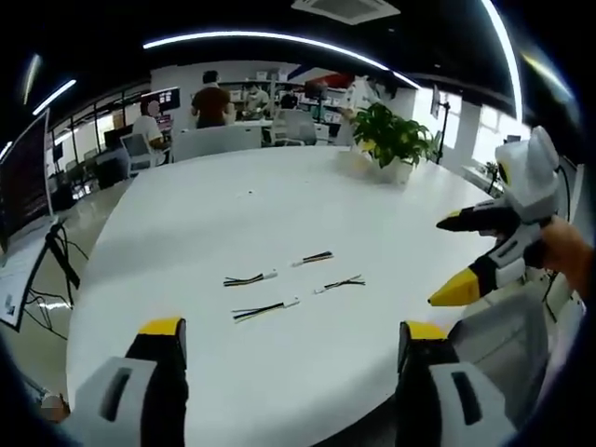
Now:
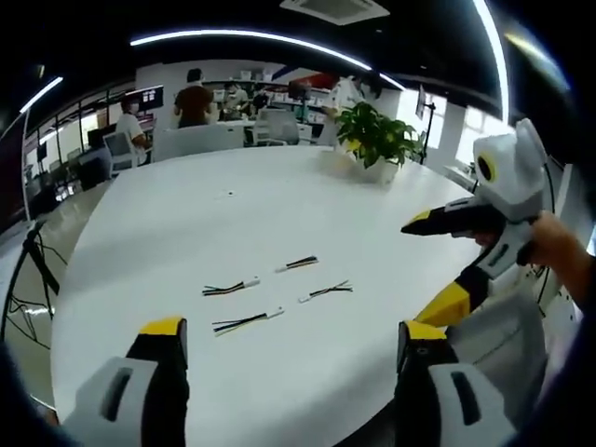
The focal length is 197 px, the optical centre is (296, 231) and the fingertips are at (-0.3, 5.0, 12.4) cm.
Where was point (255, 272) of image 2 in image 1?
[274, 266]
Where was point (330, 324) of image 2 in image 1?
[342, 315]
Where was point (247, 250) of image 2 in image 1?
[265, 246]
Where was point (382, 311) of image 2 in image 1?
[393, 304]
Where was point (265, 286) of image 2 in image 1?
[282, 278]
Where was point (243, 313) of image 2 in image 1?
[261, 302]
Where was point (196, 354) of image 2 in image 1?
[217, 341]
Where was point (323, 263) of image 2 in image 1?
[338, 257]
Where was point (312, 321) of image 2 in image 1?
[326, 312]
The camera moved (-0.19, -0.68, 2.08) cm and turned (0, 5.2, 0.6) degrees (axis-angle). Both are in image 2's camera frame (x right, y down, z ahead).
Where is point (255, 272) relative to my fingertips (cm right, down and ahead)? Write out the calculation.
In image 1: (274, 266)
Lens distortion: small
Corrected for the turn = (274, 266) rotated by (0, -5.2, -0.6) degrees = (256, 267)
Shift in y = 267 − 272 = -5 px, too small to triangulate
Depth ≈ 32.3 cm
Right of the camera ≈ -6.8 cm
Down from the camera ≈ 6.9 cm
From the fingertips = (right, down, depth) − fingertips = (-6.8, 6.9, 32.3) − (-0.3, 5.0, 12.4) = (-6.5, 1.9, 19.9) cm
Between the fingers? no
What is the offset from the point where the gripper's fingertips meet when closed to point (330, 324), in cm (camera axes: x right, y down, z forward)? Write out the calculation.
In image 1: (342, 315)
Lens distortion: too large to triangulate
Depth ≈ 25.6 cm
Right of the camera ≈ 4.8 cm
Down from the camera ≈ 13.2 cm
From the fingertips = (right, down, depth) − fingertips = (4.8, 13.2, 25.6) − (-0.3, 5.0, 12.4) = (5.1, 8.2, 13.2) cm
Between the fingers? no
